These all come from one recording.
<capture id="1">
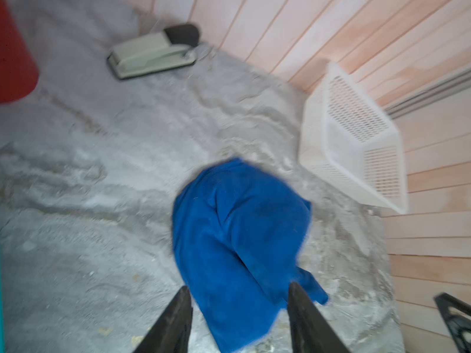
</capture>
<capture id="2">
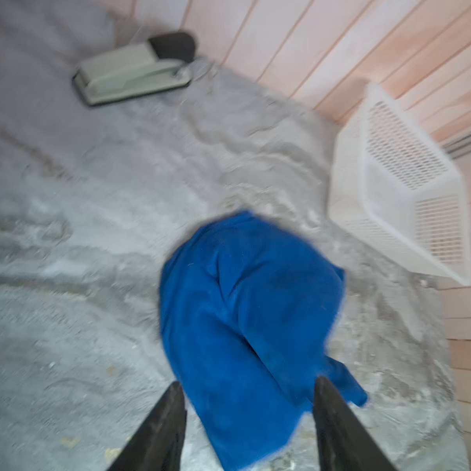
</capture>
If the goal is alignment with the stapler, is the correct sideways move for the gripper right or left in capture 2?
left
